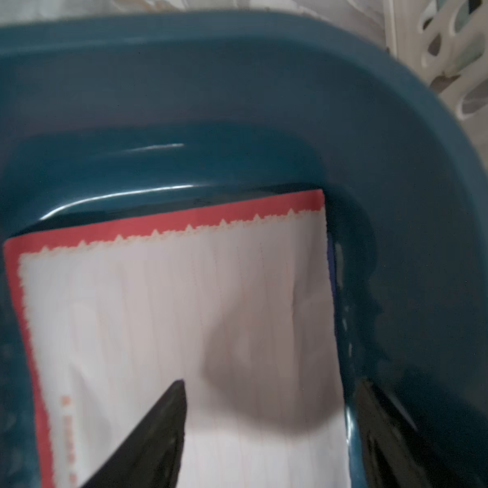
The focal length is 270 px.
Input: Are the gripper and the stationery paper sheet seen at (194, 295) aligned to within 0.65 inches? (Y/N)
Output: N
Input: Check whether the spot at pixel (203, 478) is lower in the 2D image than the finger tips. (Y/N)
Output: Y
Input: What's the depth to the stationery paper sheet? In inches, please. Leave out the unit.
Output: 4.0
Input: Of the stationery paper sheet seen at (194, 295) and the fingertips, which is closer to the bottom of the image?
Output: the fingertips
